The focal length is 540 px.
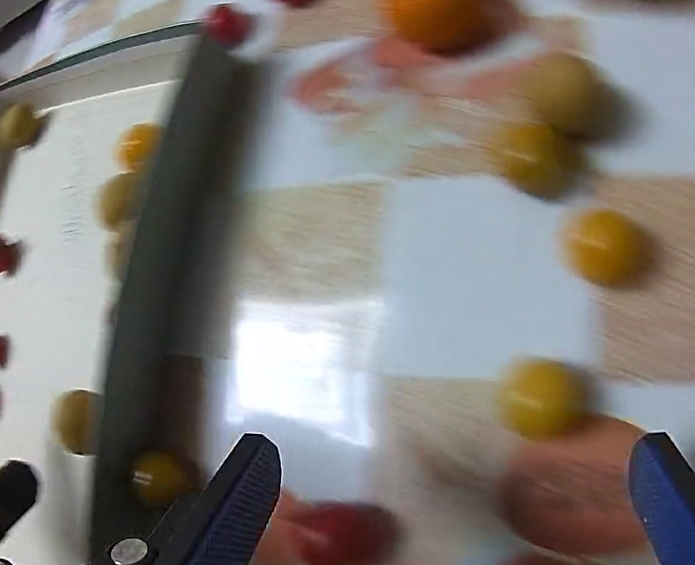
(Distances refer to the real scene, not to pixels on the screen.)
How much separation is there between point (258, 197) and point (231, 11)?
95mm

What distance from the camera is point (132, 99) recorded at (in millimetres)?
249

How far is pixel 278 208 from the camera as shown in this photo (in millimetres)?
195

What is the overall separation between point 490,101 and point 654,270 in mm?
78

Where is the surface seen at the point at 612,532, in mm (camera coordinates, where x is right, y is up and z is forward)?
(72, -71, 124)

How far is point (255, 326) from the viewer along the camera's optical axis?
188 millimetres

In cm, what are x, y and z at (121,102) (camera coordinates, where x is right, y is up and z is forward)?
(-12.2, 9.3, 25.2)

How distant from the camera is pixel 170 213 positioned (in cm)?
19.5

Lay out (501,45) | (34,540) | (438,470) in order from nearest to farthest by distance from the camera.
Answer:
(438,470)
(501,45)
(34,540)

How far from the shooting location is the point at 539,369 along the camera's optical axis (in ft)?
0.421

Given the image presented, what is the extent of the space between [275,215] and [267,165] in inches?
0.88

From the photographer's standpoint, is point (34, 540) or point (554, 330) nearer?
point (554, 330)

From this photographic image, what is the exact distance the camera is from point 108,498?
172 millimetres

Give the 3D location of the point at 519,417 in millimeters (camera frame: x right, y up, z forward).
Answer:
(43, -35, 129)

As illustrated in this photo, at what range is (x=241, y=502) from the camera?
0.094 metres

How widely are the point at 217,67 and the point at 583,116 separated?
14.4 centimetres

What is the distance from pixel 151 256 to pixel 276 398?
0.229 ft

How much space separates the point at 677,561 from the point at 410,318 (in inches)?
4.21

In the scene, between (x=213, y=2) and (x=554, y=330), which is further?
(x=213, y=2)

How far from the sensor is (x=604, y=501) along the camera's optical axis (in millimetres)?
127

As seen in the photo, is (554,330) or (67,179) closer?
(554,330)

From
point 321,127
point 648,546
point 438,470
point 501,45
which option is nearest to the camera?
point 648,546

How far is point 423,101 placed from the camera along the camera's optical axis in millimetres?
179
